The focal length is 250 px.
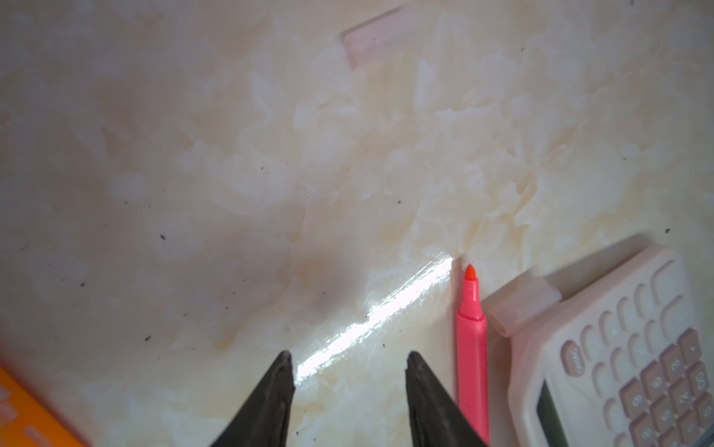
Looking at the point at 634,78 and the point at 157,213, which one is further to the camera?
the point at 634,78

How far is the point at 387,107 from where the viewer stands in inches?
5.13

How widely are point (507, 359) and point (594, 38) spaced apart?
0.588 feet

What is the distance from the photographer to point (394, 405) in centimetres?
14.5

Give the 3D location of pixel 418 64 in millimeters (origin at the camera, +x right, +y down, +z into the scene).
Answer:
(37, -77, 130)

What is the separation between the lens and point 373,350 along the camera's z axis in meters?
0.141

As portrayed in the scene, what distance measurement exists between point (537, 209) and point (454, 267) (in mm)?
58

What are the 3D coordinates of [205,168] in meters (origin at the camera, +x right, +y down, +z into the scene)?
(-0.070, -0.025, 0.123)

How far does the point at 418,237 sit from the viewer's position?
138mm

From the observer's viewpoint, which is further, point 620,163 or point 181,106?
point 620,163

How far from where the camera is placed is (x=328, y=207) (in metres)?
0.131

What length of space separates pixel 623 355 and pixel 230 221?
8.59 inches

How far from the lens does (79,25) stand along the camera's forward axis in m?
0.112

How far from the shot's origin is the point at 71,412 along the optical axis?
0.125m

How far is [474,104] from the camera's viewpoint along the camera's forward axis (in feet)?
0.444

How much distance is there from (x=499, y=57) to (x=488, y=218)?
82 millimetres
